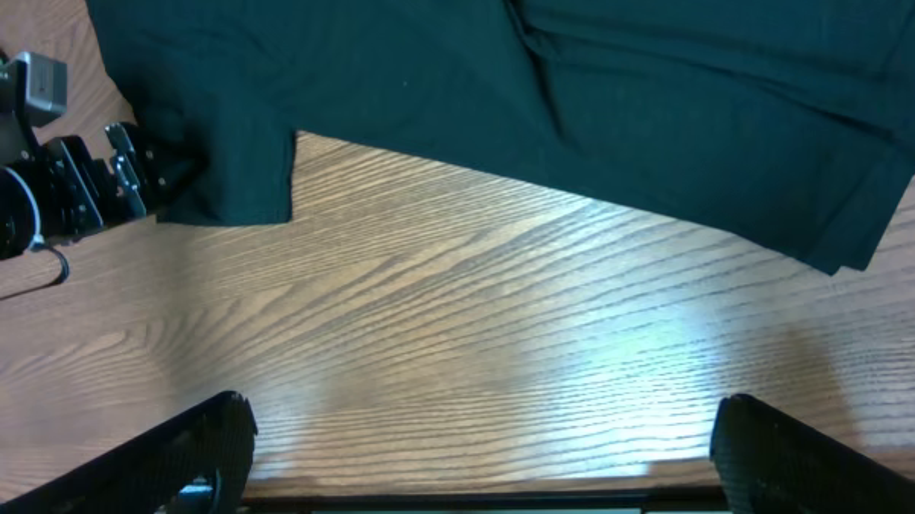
Q1. How deep is the black fabric seen at [716, 96] relative to the fingertips, in the gripper's pointing direction? (Unit: centimetres) Just the number.
A1. 20.8

Q2. what in-plane offset gets the end effector aligned with the black fabric seen at [716, 96] in the wrist cam view
(Unit: centimetres) Just the number. Count left and down as positive.
A2. (-12.7, -3.0)

